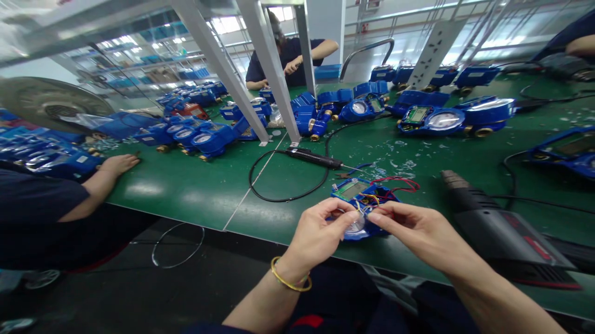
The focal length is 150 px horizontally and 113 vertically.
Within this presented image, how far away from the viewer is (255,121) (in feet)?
1.62

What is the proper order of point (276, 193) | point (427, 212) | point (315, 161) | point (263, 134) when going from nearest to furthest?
point (427, 212)
point (276, 193)
point (315, 161)
point (263, 134)

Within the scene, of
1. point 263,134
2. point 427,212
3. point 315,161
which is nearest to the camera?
point 427,212

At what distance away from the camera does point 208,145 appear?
502mm

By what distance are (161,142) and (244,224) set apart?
1.903ft

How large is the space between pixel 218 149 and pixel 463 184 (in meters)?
0.69

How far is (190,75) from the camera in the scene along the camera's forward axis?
382.8 cm

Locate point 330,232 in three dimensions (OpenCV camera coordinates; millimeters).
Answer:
(33, 105, 177)

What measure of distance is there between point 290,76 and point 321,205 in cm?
129.4

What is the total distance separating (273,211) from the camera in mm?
369

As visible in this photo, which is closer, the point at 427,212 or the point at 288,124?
the point at 427,212

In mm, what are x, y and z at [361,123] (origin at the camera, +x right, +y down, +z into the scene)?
(239, -243, 606)

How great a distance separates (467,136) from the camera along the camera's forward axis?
462mm

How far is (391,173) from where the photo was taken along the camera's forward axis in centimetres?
40.2

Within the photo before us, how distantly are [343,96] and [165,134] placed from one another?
0.74 m

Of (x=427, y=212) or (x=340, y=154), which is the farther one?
(x=340, y=154)

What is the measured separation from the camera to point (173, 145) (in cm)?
67.3

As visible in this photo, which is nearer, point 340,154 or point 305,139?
point 340,154

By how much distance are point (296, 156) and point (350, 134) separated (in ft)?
0.79

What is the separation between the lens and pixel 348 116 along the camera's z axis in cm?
56.8

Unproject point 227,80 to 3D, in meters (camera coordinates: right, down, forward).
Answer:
(-0.194, -0.297, 0.375)

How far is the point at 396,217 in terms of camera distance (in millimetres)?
211

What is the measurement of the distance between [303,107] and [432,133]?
17.03 inches
